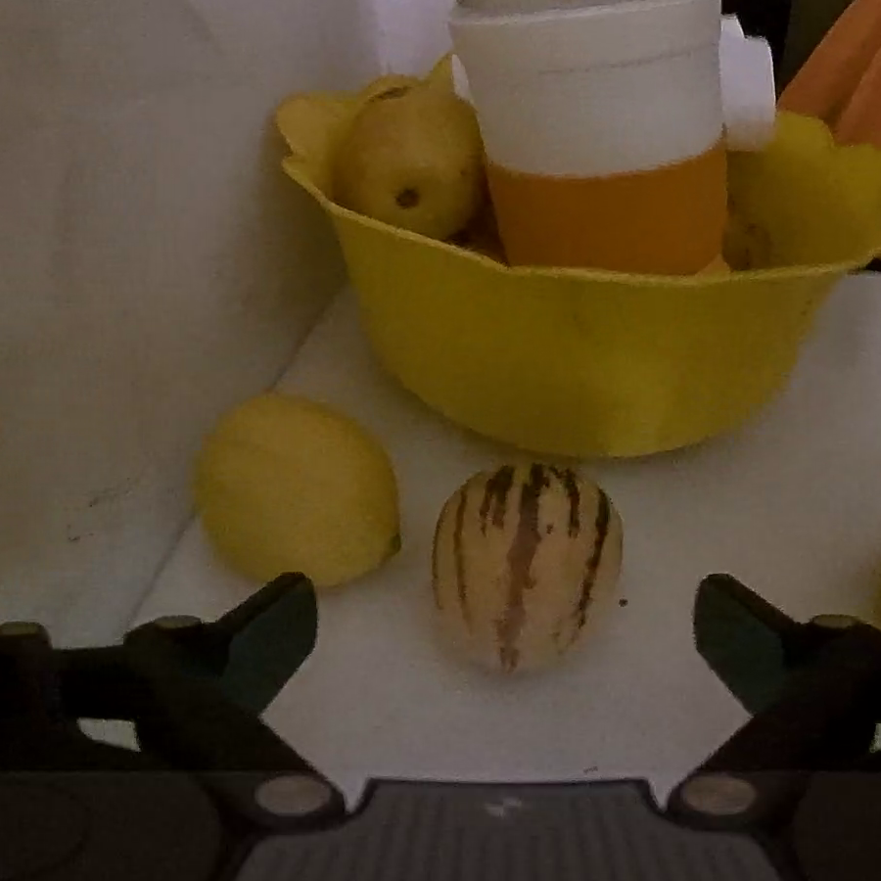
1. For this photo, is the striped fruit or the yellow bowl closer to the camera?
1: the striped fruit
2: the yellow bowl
1
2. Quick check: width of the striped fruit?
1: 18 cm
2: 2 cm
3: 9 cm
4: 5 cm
4
